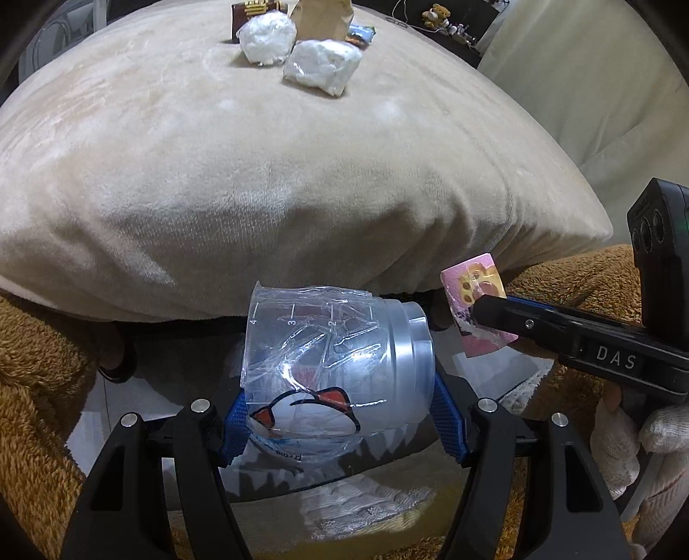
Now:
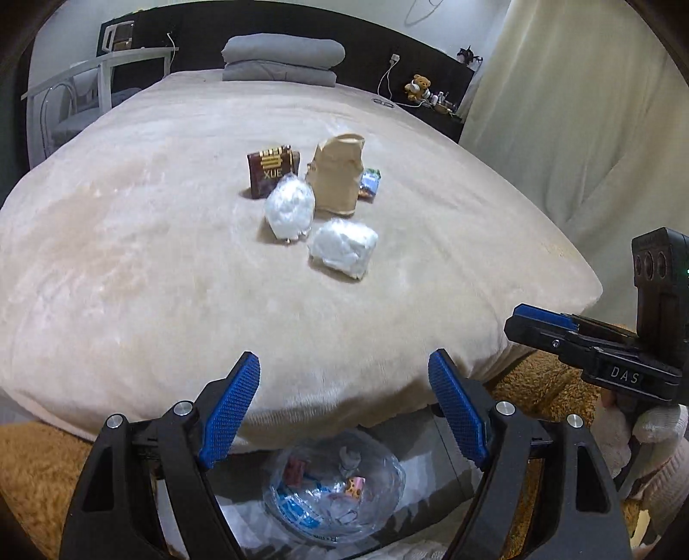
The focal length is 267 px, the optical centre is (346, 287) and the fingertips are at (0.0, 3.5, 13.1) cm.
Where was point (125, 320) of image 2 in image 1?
[70, 137]
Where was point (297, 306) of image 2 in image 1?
[255, 106]
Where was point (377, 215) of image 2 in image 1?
[368, 60]
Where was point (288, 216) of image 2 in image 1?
[264, 39]
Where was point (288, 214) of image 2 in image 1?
[263, 37]
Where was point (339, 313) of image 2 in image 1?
[306, 115]
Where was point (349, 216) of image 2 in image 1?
[331, 40]
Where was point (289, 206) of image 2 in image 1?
[265, 31]
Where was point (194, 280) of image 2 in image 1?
[149, 94]
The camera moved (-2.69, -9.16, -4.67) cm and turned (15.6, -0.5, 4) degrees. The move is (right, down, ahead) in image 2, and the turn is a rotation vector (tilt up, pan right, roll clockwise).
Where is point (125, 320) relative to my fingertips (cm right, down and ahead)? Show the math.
Same point in image 1: (70, 137)
Lens distortion: too large to triangulate
Estimated depth ~ 15.1 cm
Right of the camera ~ -16.9 cm
Down from the camera ~ 2.5 cm
Offset = (right, down, depth) - fingertips = (-16.9, 2.5, 15.1) - (0.0, 3.5, 13.1) = (-16.9, -1.0, 2.0) cm
Would the fingertips close on that exact spot? no
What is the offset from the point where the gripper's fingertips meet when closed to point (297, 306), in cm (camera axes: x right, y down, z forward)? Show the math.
Same point in image 1: (255, 106)
Lens distortion: too large to triangulate
Estimated depth ~ 21.7 cm
Right of the camera = (x - centre x) * depth / focal length = (297 - 346) * 21.7 / 267 = -4.0 cm
Down from the camera = (y - centre y) * depth / focal length = (306 - 287) * 21.7 / 267 = 1.5 cm
Offset = (right, down, depth) - fingertips = (-4.0, 1.5, 21.7) - (0.0, 3.5, 13.1) = (-4.0, -2.0, 8.6) cm
Would the fingertips close on that exact spot? no
